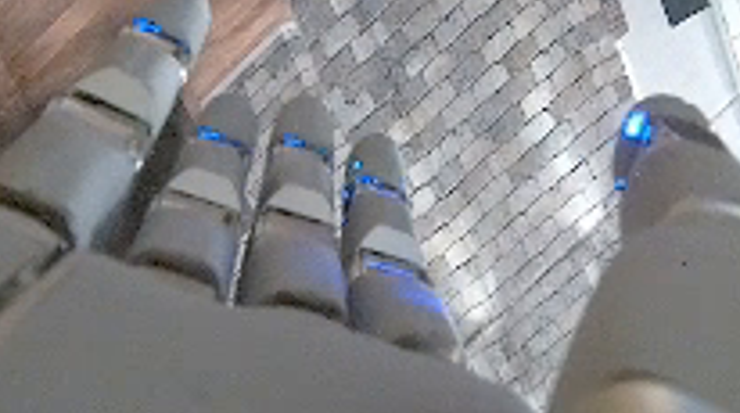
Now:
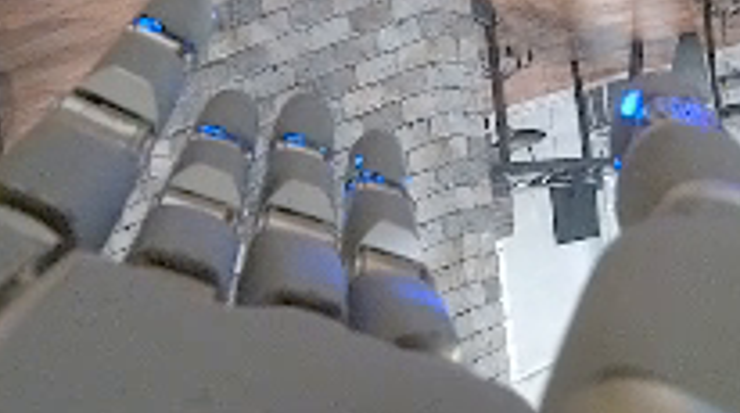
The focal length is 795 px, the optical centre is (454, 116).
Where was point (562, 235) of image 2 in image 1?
[674, 15]
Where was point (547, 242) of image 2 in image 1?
[662, 27]
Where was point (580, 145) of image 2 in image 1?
out of view
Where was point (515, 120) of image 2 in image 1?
out of view
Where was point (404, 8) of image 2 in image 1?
out of view
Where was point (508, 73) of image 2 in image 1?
out of view
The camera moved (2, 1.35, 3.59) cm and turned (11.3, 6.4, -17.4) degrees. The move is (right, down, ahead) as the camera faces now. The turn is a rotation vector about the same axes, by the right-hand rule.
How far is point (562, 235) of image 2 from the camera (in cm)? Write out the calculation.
In image 1: (674, 15)
Lens distortion: small, but non-square pixels can throw off triangulation
Depth ≈ 74.9 cm
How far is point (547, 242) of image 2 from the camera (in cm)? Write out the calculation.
In image 1: (662, 27)
Lens distortion: small, but non-square pixels can throw off triangulation
Depth ≈ 73.7 cm
